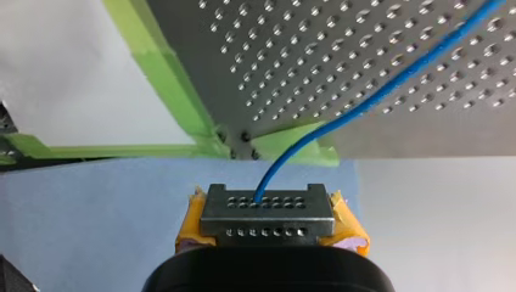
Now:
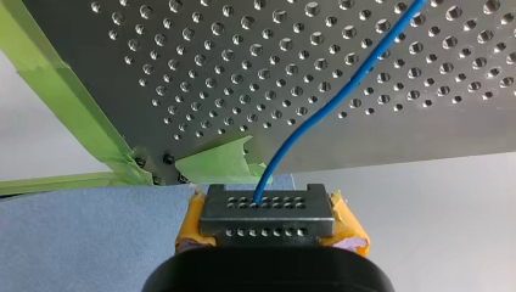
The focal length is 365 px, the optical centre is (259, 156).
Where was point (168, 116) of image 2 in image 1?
[250, 99]
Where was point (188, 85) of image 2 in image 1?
[271, 74]
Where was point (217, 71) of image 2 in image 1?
[299, 62]
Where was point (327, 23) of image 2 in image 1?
[407, 25]
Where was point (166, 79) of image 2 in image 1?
[253, 68]
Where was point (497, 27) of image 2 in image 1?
out of view
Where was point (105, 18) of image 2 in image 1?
[209, 13]
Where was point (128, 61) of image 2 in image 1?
[223, 50]
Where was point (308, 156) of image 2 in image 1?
[375, 144]
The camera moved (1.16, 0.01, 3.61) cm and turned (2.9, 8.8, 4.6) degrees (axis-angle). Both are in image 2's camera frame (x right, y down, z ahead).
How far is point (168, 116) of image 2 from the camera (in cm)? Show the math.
In image 1: (250, 99)
Lens distortion: small
Without the rotation = (250, 99) rotated by (-2.9, -8.8, -4.6) degrees = (190, 120)
Shift in x = 190 - 168 = 22 px
Pixels from centre = 190 - 259 = -69 px
Depth = (focal length * move right - pixels from centre * move ahead) / shift = (365 * 1.16 - (-69) * 3.61) / 22 = (423.4 - (-249.09)) / 22 = 672.49 / 22 = 30.6 cm
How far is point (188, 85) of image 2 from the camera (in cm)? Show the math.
In image 1: (271, 74)
Lens distortion: small
Without the rotation = (271, 74) rotated by (-2.9, -8.8, -4.6) degrees = (209, 94)
Shift in x = 209 - 188 = 21 px
Pixels from centre = 209 - 259 = -50 px
Depth = (focal length * move right - pixels from centre * move ahead) / shift = (365 * 1.16 - (-50) * 3.61) / 21 = (423.4 - (-180.5)) / 21 = 603.9 / 21 = 28.8 cm
